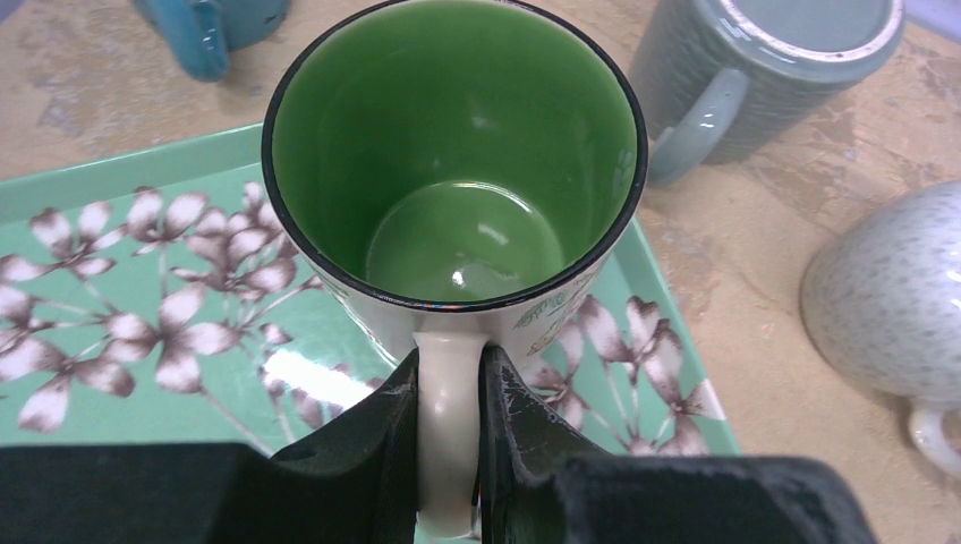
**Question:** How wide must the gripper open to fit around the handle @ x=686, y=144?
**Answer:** 0.7 inches

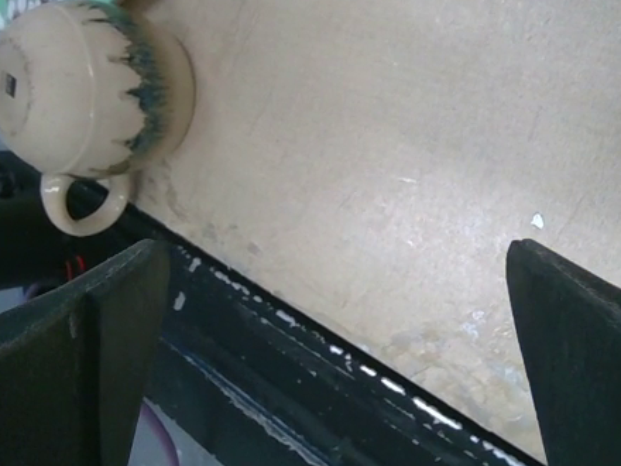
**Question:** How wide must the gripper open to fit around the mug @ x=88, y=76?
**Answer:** 4.2 inches

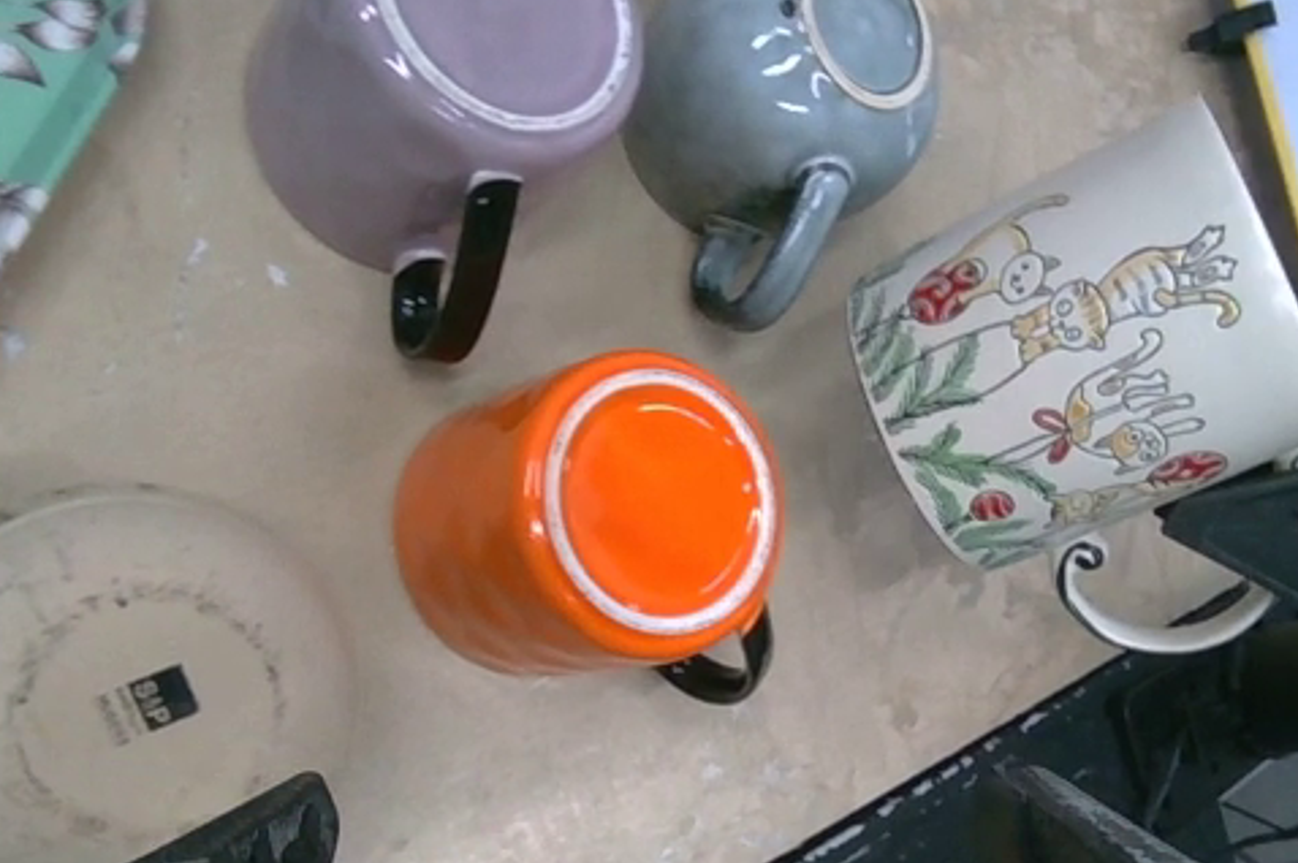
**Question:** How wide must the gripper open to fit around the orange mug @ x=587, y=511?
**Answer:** 4.3 inches

